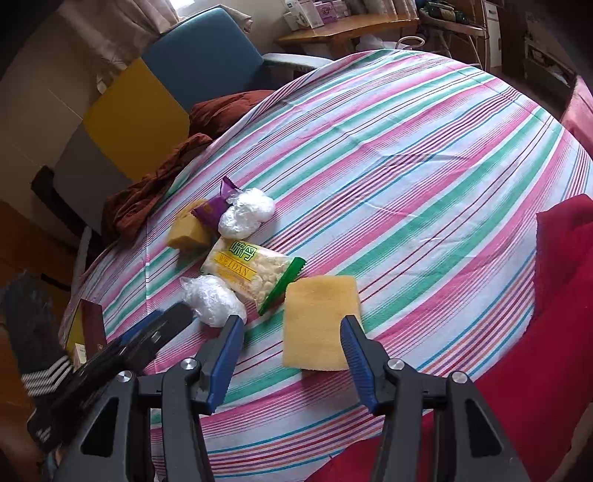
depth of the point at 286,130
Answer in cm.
31.9
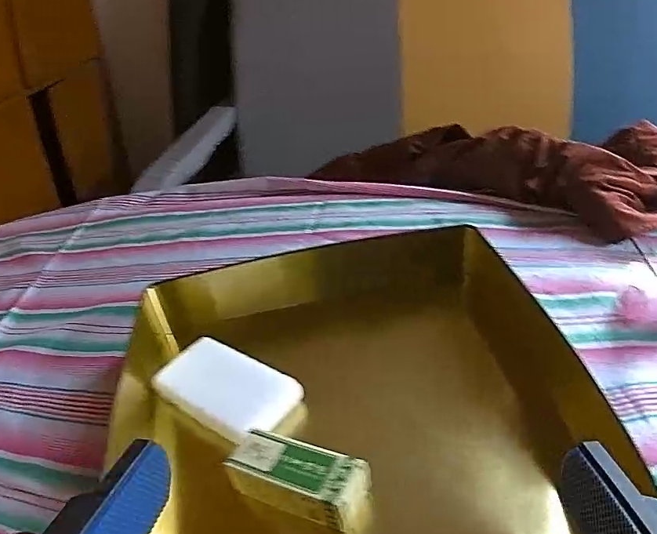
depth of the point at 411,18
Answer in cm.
92.5
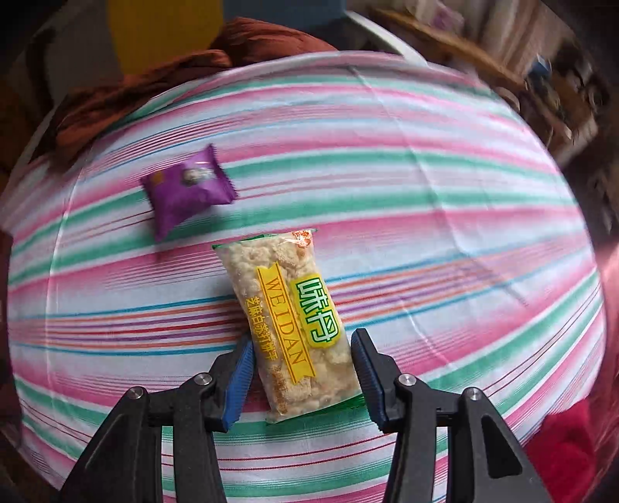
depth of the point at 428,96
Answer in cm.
22.0
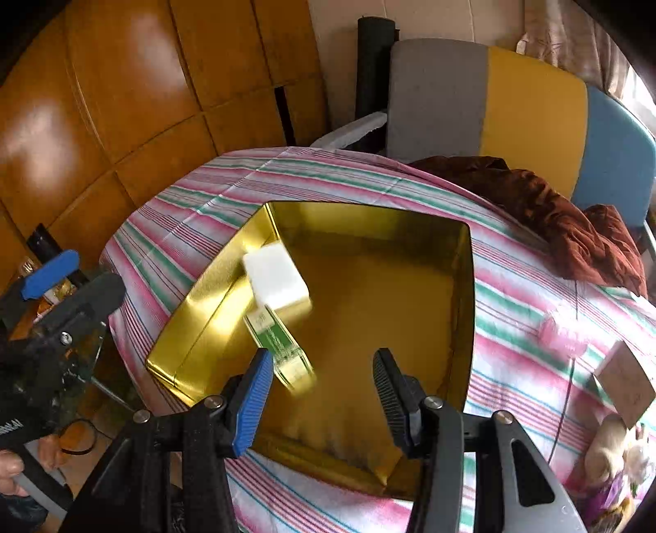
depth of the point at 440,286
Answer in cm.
26.5
